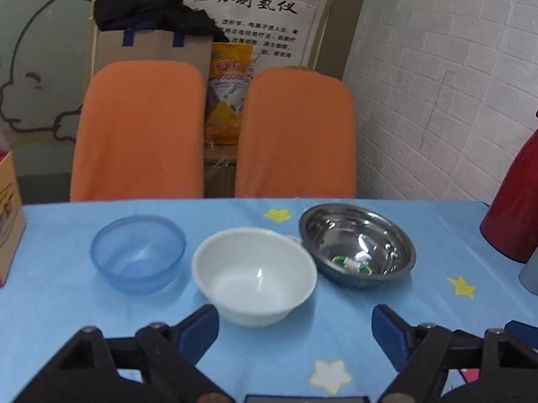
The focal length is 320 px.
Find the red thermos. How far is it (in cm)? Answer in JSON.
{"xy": [536, 183], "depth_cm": 44.1}
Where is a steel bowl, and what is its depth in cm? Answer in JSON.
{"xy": [357, 245], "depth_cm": 39.7}
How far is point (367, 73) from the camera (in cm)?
109.5
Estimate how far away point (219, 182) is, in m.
1.056
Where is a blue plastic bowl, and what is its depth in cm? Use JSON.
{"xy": [138, 252], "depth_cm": 31.7}
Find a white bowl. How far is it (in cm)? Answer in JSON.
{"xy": [254, 275], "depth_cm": 32.8}
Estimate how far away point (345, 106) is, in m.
0.911
